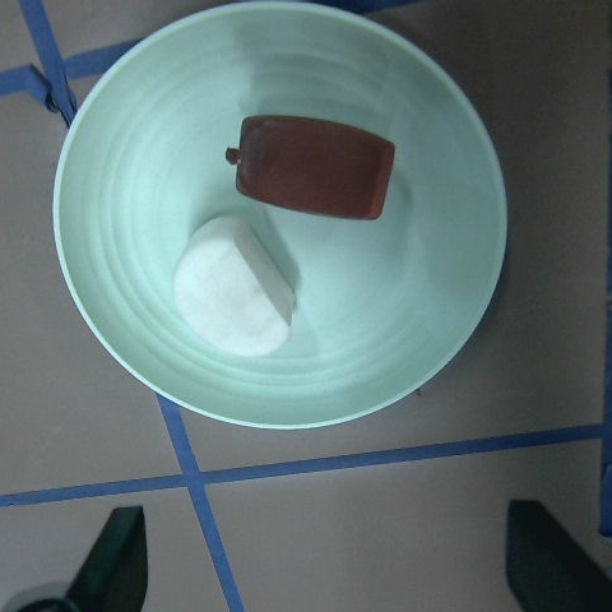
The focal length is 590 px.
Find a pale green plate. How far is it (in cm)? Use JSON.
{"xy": [395, 287], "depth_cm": 28.5}
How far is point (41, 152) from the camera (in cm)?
27.5
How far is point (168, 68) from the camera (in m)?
0.243
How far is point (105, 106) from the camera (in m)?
0.242
